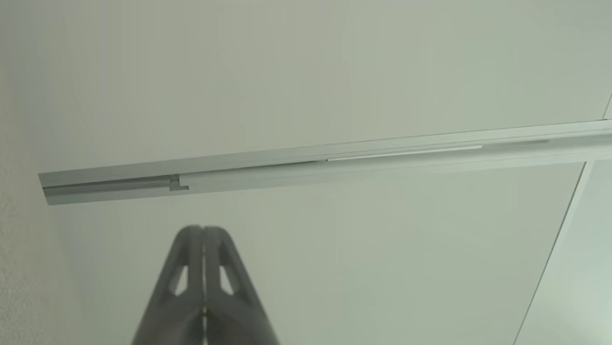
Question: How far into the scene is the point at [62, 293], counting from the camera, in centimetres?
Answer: Roughly 38.6 cm.

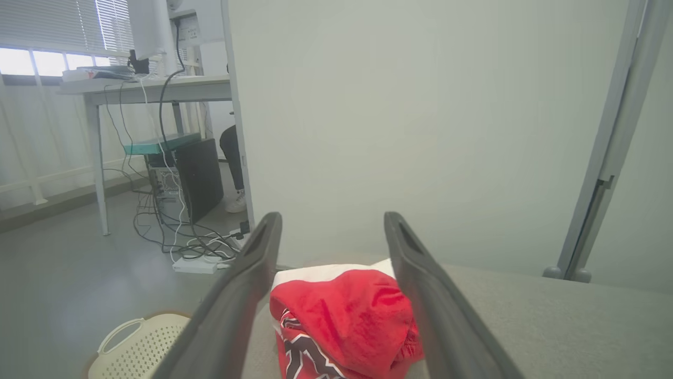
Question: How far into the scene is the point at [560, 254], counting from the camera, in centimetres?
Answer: Roughly 66.2 cm.

